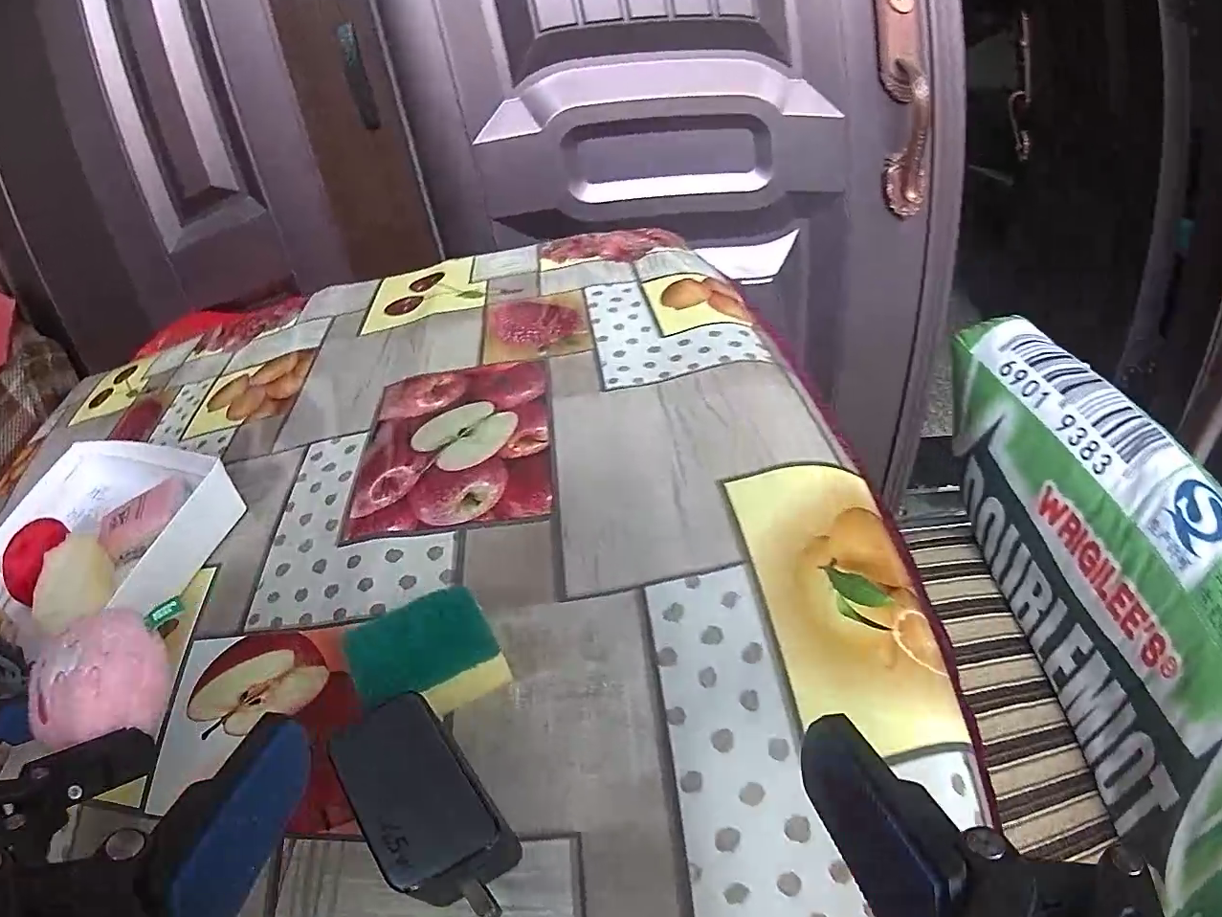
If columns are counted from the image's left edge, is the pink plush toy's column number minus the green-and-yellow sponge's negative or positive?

negative

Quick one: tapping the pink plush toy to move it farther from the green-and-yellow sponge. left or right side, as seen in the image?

right

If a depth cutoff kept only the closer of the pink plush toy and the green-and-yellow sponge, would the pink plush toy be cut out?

no

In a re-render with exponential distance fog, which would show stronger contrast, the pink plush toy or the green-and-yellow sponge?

the pink plush toy

